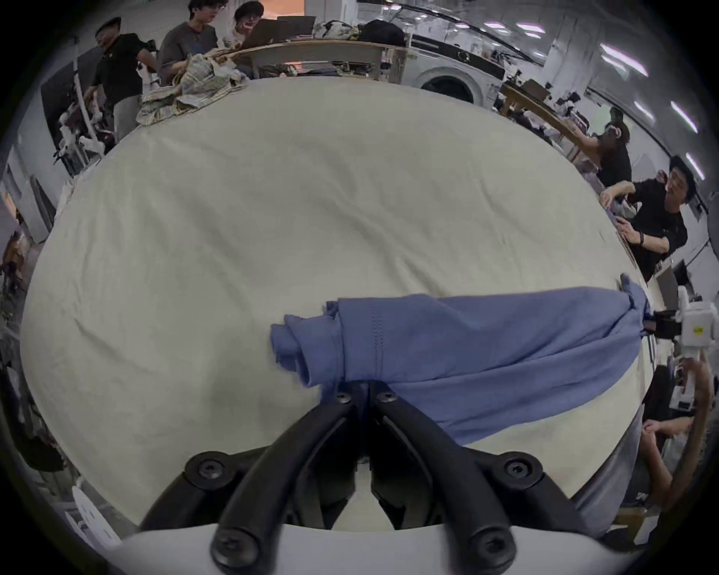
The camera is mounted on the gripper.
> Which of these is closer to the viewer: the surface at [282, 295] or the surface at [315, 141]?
The surface at [282, 295].
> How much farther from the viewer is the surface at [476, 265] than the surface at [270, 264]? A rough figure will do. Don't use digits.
Two centimetres.
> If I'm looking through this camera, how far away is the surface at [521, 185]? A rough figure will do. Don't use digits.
Twenty-six centimetres.
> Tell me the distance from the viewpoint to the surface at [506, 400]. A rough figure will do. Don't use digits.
Twelve centimetres.
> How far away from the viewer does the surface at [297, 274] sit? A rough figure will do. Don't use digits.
Fourteen centimetres.
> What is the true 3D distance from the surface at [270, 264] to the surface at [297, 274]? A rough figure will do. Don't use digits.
Two centimetres.
